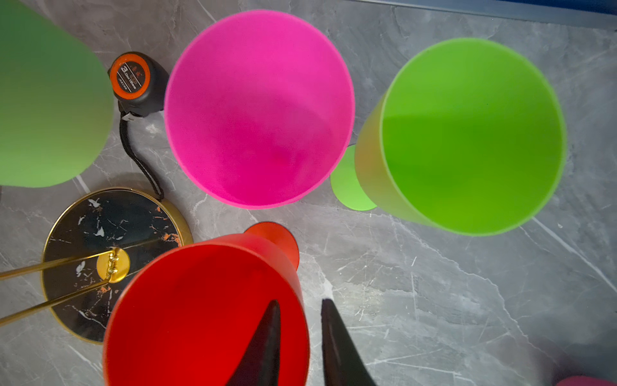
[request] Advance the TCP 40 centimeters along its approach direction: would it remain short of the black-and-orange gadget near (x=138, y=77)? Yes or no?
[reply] no
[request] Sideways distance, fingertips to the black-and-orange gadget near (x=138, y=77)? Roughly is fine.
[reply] Estimate: 17 centimeters left.
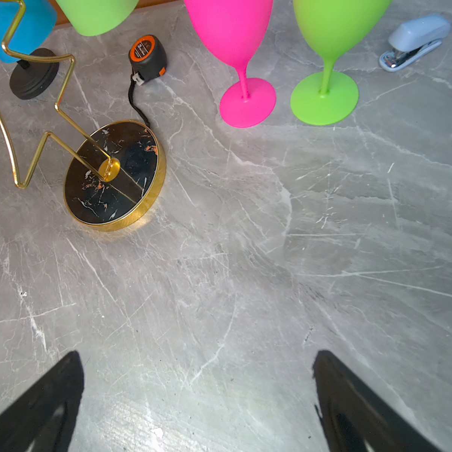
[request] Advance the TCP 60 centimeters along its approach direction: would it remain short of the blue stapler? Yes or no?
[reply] no
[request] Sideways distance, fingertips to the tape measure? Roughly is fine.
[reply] Estimate: 8 centimeters left.
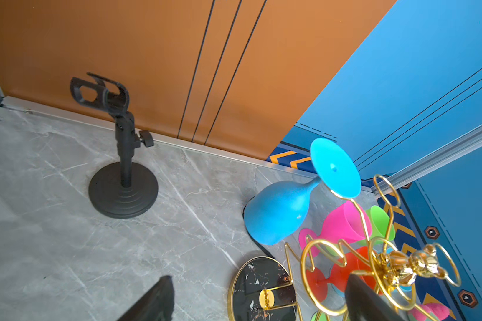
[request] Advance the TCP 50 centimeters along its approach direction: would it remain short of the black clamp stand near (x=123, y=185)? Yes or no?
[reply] no
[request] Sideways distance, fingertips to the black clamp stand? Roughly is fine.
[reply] Estimate: 26 centimeters left.
